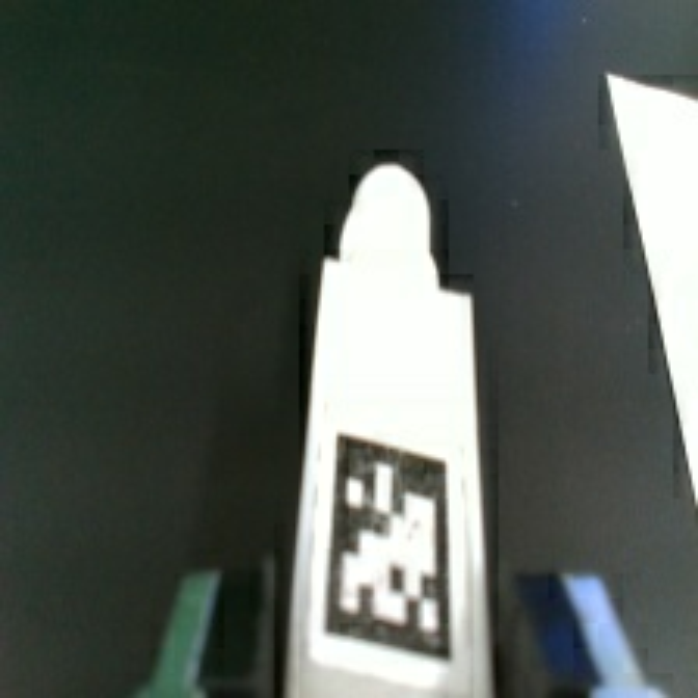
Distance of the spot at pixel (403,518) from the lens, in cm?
Its depth is about 8.0 cm.
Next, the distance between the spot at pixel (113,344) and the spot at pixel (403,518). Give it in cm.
About 7.9 cm.
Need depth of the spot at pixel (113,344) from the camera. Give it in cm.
It's about 12.0 cm away.
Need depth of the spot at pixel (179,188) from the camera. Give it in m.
Roughly 0.141 m from the viewpoint.
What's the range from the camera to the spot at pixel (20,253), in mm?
About 126 mm from the camera.
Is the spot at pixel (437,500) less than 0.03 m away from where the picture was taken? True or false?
False
